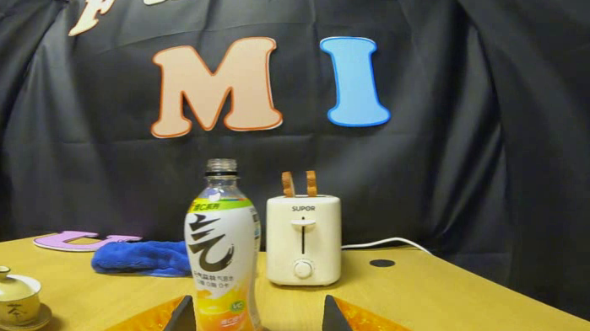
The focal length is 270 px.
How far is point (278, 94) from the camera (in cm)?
73.6
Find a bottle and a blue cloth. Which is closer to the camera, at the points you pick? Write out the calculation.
Bottle: at (222, 231), depth ≈ 21.4 cm
Blue cloth: at (154, 258), depth ≈ 50.9 cm
Compare the depths: 21.4 < 50.9
Closer to the camera: bottle
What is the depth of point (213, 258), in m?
0.214
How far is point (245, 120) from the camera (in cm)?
74.6
